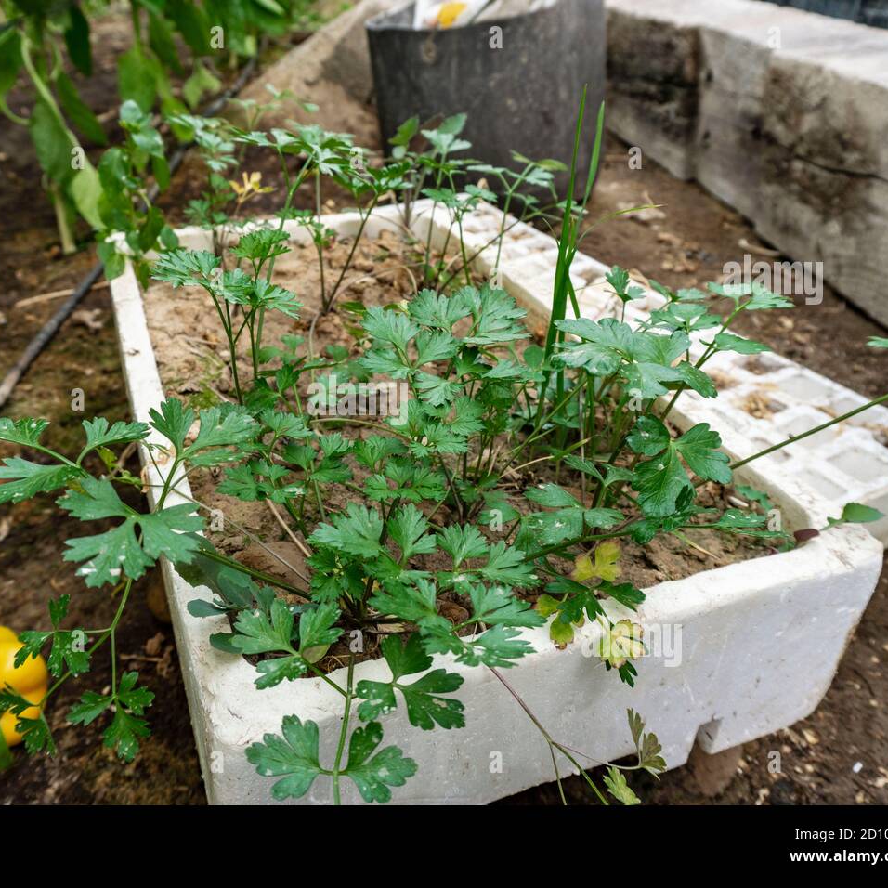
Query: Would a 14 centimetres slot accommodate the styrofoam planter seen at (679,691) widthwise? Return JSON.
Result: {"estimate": false}
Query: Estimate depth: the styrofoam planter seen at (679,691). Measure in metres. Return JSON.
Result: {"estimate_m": 0.630}
